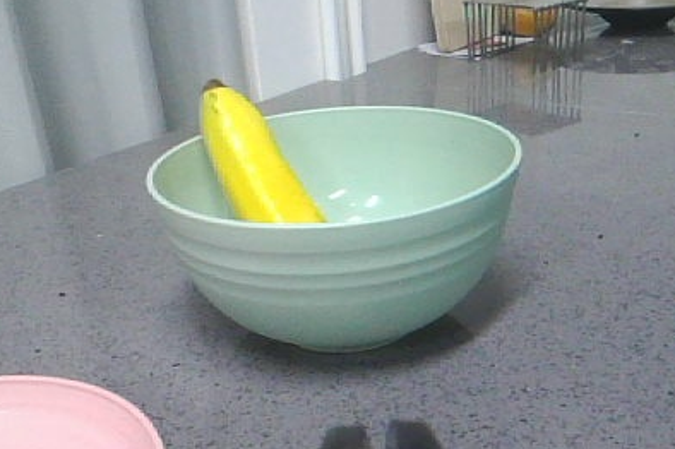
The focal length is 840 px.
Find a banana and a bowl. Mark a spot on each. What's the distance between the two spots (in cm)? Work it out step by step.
Banana: pixel (262, 189), depth ≈ 46.0 cm
Bowl: pixel (412, 182), depth ≈ 53.0 cm
Difference in the image plane ≈ 8.5 cm
Depth difference = 53.0 − 46.0 = 7.0 cm
Total distance = √(difference in the image plane² + depth difference²) = √(8.5² + 7.0²) = 11.0 cm
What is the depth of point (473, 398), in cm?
41.2
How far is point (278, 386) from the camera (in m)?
0.425
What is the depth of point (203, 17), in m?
0.877
